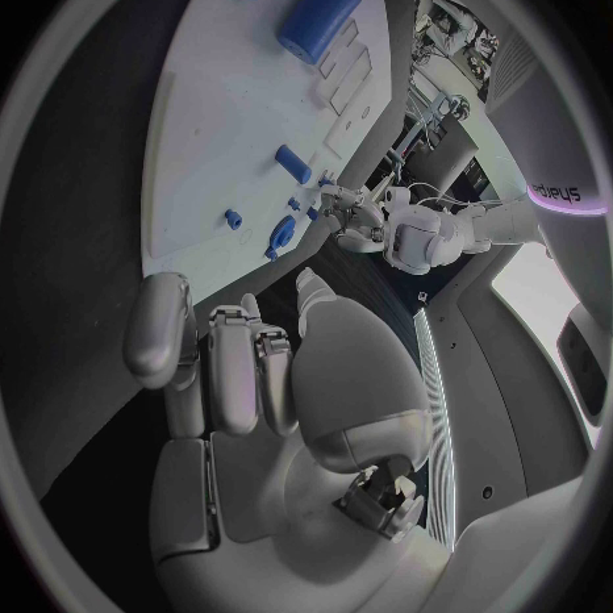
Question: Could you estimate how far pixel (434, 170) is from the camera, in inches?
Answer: 41.2 inches

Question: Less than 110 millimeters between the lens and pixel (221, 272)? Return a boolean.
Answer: false

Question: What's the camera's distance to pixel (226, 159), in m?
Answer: 0.107 meters

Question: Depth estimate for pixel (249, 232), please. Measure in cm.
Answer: 22.9 centimeters

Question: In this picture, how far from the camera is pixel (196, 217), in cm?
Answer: 11.9 centimeters

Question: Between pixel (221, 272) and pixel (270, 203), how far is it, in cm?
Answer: 10.6 centimeters

